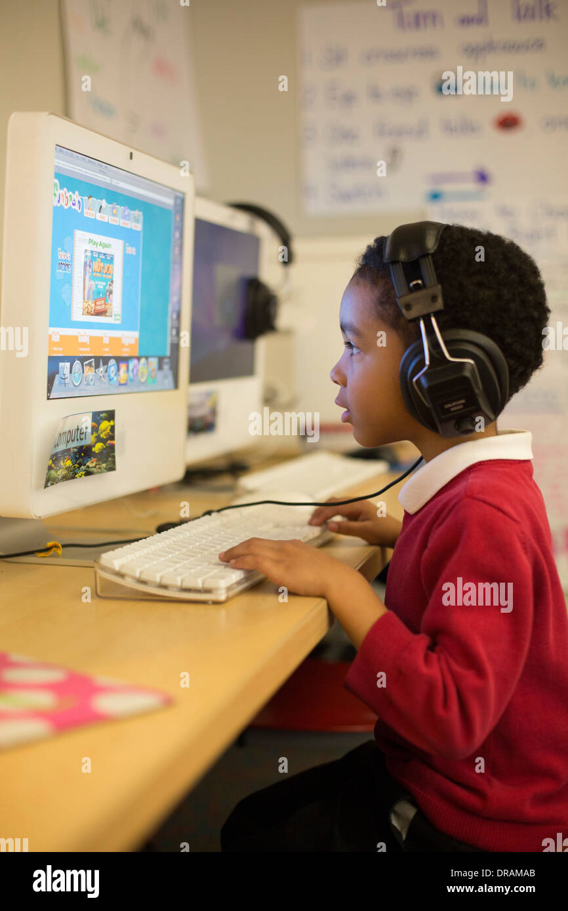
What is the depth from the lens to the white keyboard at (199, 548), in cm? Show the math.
Edge pixels: (97, 594), (311, 513)
Real span across the view ≈ 21.7 cm
Apparent span = √((311 - 97)² + (594 - 513)²) = 229 px
Focal length ≈ 740 px
Depth = focal length × real span / apparent span = 740 × 21.7 / 229 = 70.1 cm
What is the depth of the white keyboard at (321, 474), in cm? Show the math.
Edge pixels: (242, 477), (379, 475)
Real span across the view ≈ 24.0 cm
Apparent span = √((379 - 242)² + (477 - 475)²) = 137 px
Depth = focal length × real span / apparent span = 740 × 24.0 / 137 = 129.6 cm
